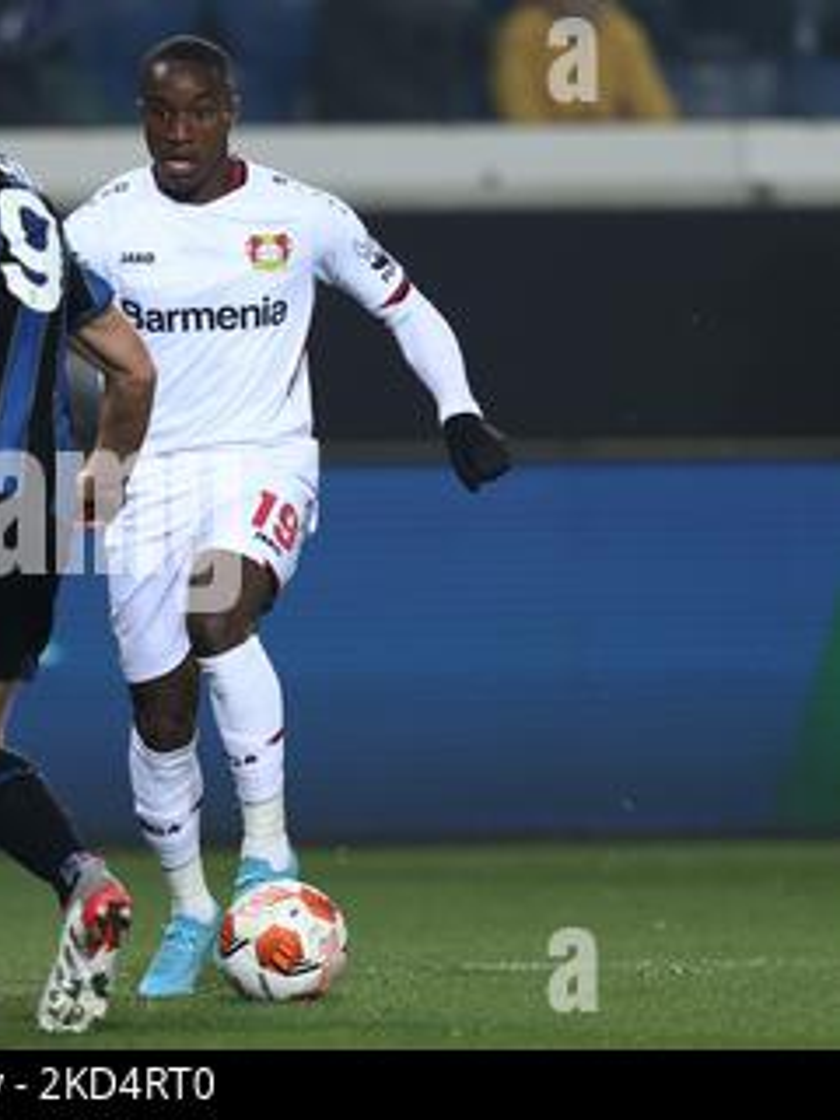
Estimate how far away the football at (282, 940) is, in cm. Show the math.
Edges: (217, 941), (348, 941)
Real span ≈ 25.6 cm
Apparent span = 348 - 217 = 131 px
Focal length ≈ 8410 px
Distance = focal length · real span / apparent span = 8410 · 25.6 / 131 = 1643.5 cm
